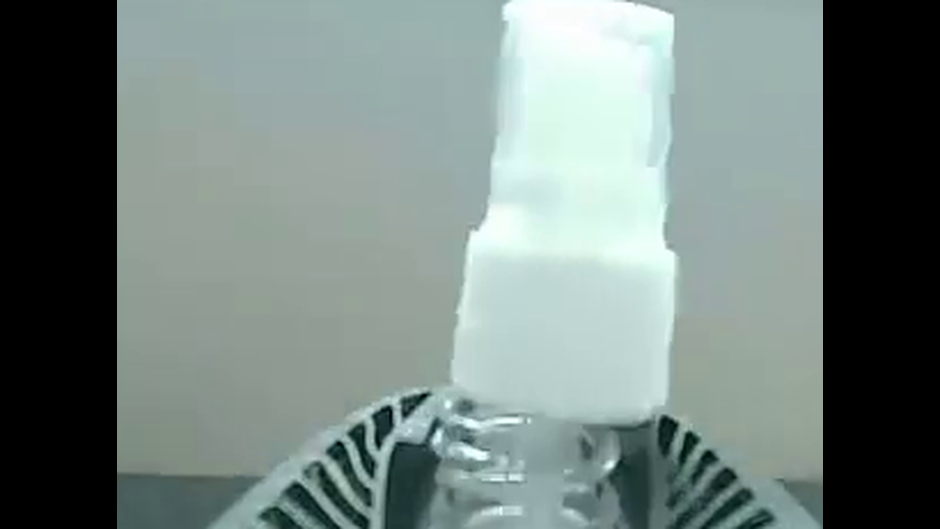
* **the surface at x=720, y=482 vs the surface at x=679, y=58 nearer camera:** The surface at x=720, y=482
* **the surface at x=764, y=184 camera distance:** 14.4 inches
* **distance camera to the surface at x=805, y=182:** 14.4 inches
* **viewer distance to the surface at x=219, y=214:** 14.6 inches
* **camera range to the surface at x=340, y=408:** 15.9 inches
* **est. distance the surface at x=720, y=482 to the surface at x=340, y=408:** 12.2 inches
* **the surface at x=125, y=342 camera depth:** 15.4 inches
